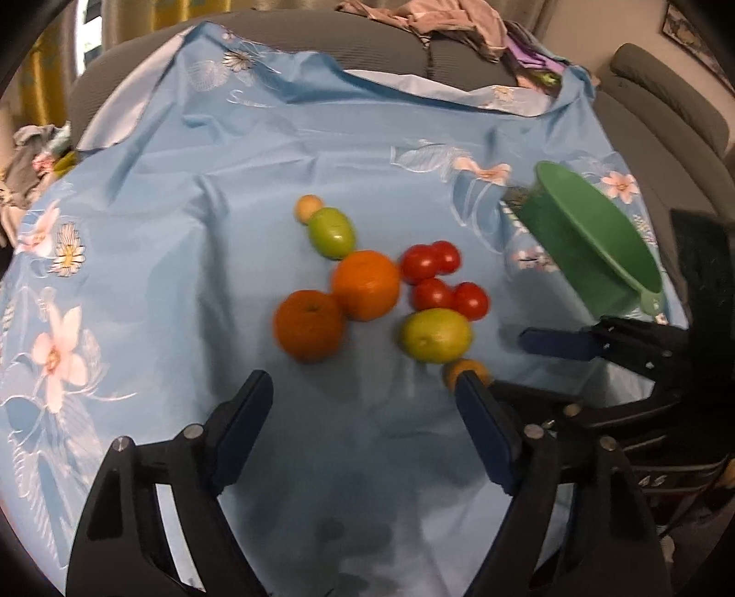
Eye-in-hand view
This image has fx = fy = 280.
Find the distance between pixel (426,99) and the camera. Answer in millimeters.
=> about 475 millimeters
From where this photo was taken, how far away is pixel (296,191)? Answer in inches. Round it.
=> about 10 inches
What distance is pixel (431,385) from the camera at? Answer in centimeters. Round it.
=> about 17 centimeters
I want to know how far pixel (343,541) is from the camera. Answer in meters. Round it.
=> about 0.10 meters
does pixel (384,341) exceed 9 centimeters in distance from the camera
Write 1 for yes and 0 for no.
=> 1
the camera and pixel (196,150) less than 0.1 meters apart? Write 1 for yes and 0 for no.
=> 0
